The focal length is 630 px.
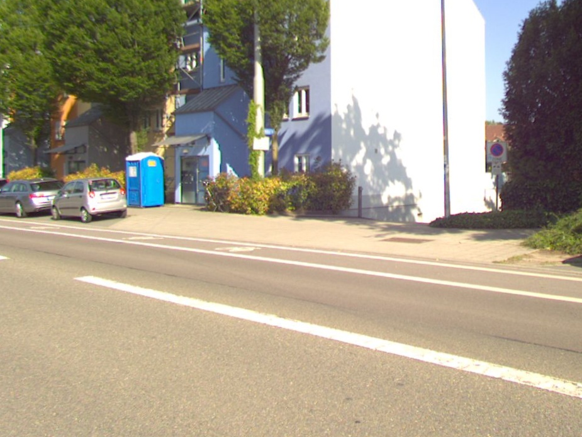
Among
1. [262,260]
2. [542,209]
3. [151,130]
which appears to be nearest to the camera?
[262,260]

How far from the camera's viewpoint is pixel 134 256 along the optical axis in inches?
473

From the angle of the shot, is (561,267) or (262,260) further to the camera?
(262,260)

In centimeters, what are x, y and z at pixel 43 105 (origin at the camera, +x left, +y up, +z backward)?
(1401, 636, -3746)

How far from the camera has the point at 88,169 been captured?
3455cm

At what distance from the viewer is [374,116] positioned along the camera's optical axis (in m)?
26.2

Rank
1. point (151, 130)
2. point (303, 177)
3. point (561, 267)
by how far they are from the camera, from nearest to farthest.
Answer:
1. point (561, 267)
2. point (303, 177)
3. point (151, 130)

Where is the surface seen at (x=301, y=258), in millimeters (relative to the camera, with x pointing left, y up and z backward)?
(-221, -704, -11650)

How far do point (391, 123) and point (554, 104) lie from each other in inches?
468

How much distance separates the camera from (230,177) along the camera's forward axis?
2317 centimetres

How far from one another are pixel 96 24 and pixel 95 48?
113 inches

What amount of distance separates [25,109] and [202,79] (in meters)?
16.9

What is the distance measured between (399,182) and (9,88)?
23004mm

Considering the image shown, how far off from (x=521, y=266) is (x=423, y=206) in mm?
18531

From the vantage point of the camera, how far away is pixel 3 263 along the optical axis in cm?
1111

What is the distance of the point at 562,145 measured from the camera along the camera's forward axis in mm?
15500

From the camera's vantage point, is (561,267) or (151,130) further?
(151,130)

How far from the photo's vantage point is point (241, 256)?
39.6ft

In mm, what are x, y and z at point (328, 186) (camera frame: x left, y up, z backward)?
(-1411, 1151, -23631)

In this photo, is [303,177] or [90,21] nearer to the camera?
[303,177]

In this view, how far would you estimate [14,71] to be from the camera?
36944 millimetres

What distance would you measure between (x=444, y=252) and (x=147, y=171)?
17.6 m

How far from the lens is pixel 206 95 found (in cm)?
2842
